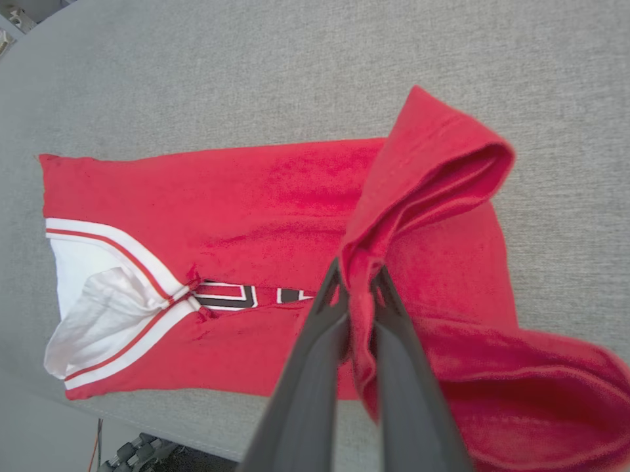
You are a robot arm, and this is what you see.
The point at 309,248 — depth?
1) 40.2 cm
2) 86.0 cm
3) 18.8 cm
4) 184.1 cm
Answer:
3
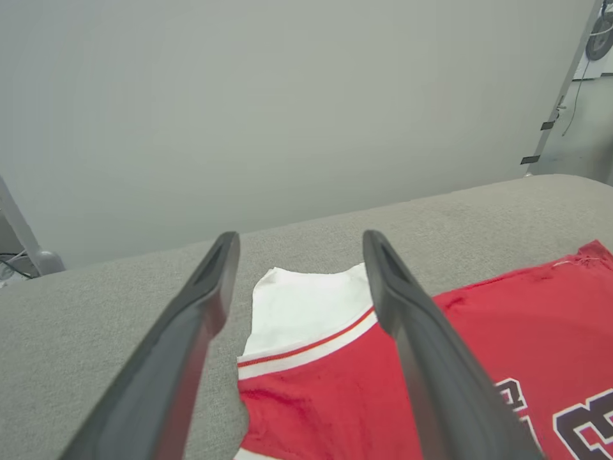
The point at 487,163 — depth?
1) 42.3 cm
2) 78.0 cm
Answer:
2
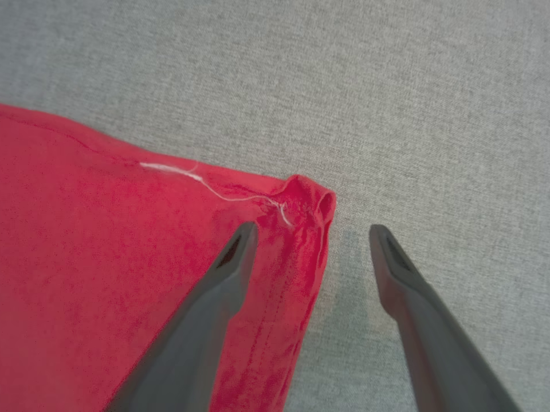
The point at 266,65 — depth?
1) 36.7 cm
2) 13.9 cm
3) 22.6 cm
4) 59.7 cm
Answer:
2
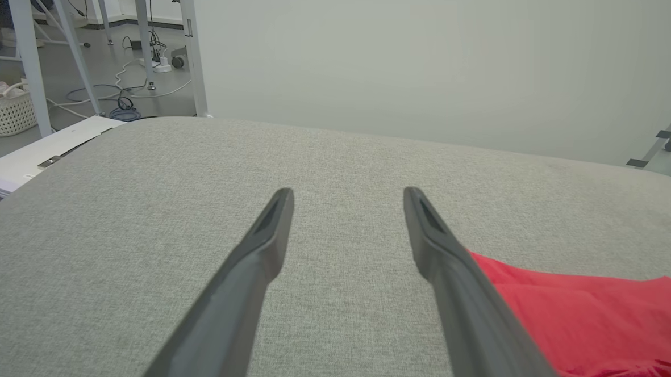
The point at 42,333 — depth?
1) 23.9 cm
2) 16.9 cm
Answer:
2
